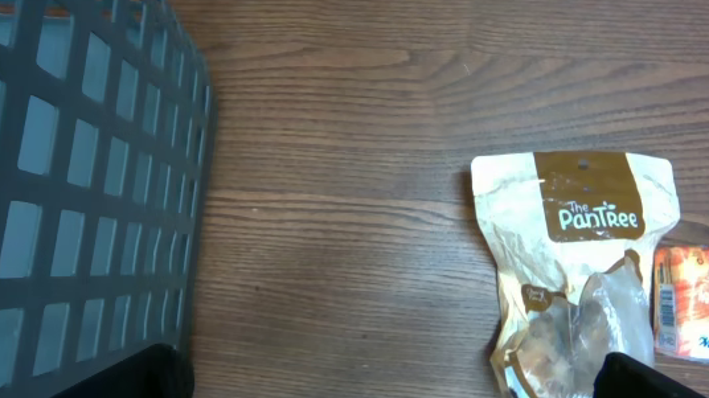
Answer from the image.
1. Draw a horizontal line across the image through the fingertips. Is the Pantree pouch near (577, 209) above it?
Yes.
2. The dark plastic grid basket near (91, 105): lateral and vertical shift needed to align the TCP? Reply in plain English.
4.8 inches left and 1.5 inches up to line up with the dark plastic grid basket near (91, 105).
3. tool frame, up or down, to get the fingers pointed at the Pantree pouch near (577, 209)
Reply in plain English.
In the end effector's frame, pointing straight at the Pantree pouch near (577, 209) requires the gripper to move down.
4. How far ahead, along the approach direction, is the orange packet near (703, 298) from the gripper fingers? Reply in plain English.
6.6 inches forward.
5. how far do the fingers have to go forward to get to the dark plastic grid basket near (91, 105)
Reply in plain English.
4.2 inches more.
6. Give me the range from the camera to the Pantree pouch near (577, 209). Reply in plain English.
That's 11.1 inches.
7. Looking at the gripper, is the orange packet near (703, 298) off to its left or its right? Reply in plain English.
I'd say right.
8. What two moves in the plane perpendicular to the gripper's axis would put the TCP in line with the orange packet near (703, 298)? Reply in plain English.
Aligning the claw with the orange packet near (703, 298) in the tool frame takes 8.4 inches right and 4.1 inches down.
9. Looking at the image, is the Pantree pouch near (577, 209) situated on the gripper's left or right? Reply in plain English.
Pretty sure it's right.
